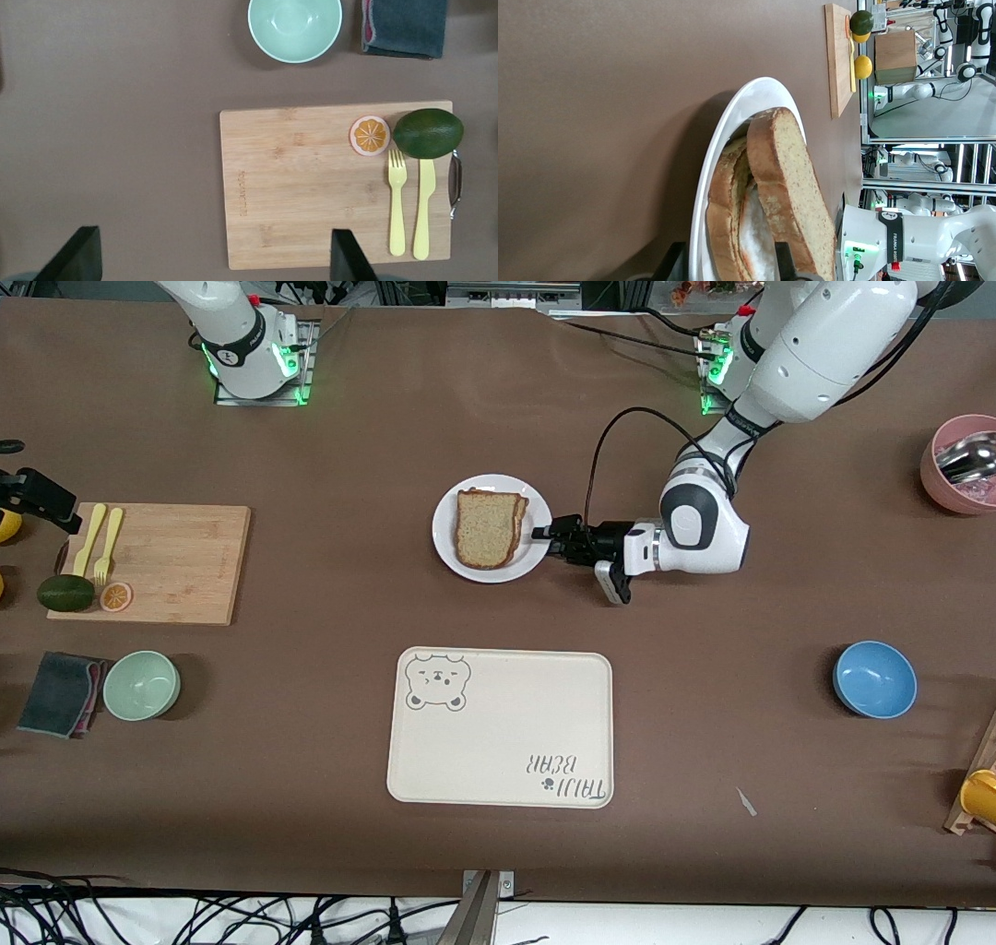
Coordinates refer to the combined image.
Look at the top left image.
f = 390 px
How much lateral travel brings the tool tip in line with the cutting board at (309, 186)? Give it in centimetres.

10.7 cm right.

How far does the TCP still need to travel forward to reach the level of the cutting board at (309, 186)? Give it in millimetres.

390 mm.

